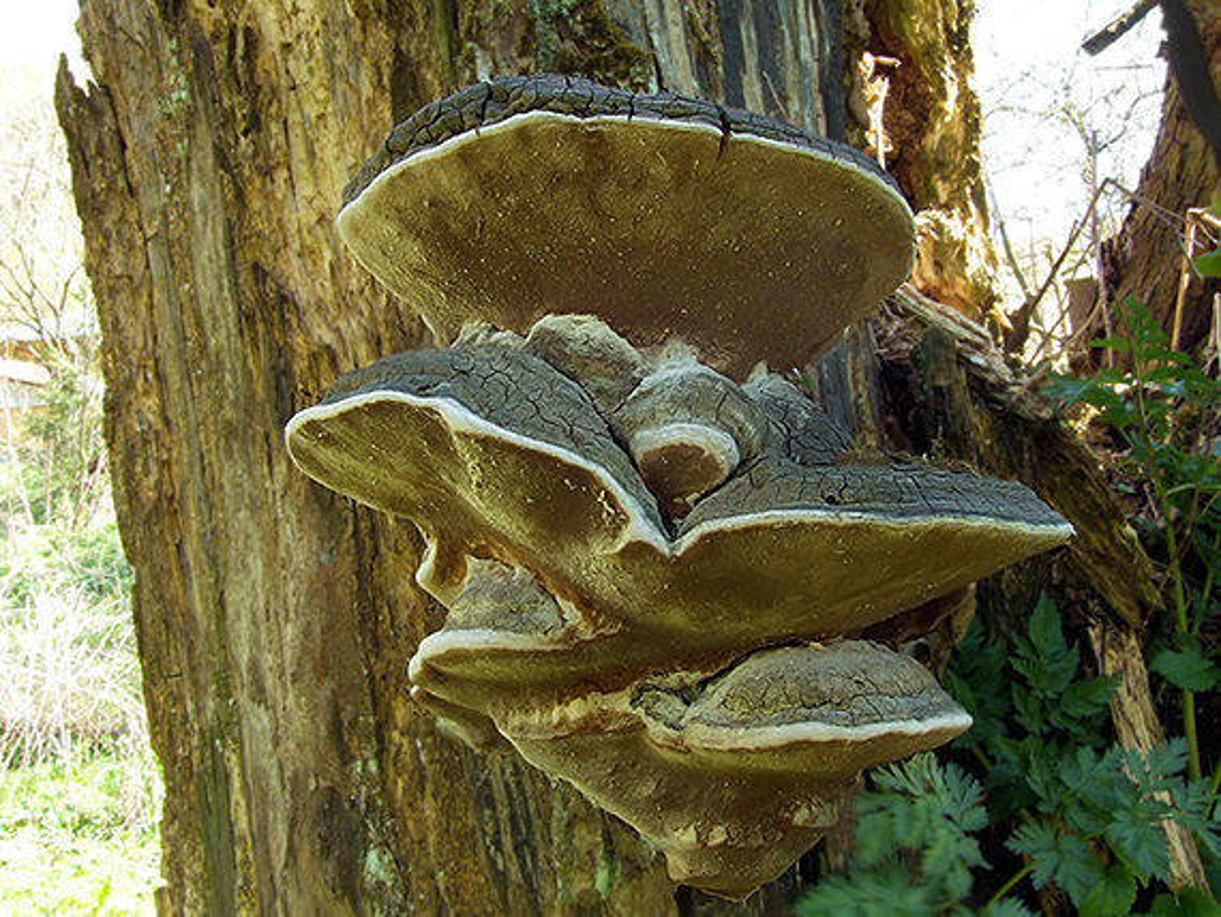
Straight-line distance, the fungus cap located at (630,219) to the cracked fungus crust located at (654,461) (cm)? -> 9.5 cm
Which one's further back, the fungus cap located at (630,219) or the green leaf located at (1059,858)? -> the green leaf
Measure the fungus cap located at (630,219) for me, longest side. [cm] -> 21.5 cm
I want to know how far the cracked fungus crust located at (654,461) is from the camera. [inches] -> 18.4 in
